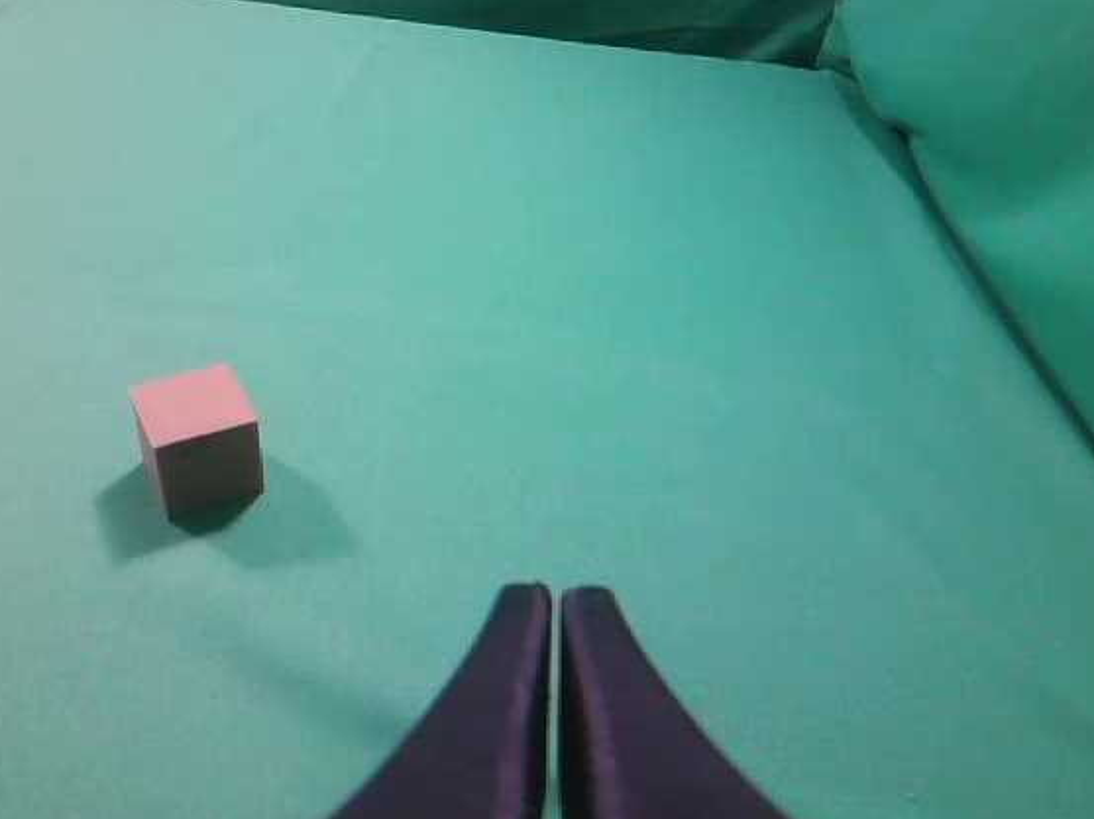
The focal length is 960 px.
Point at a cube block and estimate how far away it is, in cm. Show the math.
Pixel: (195, 436)
Edge pixels: (184, 372), (217, 503)
Span in pixels = sqrt((217 - 184)**2 + (503 - 372)**2) = 135 px
Physical span ~ 4.2 cm
Distance from the camera = focal length * physical span / span in pixels = 960 * 4.2 / 135 = 29.9 cm
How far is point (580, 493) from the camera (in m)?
0.317
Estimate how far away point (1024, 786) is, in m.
0.248
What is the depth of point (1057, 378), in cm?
37.6
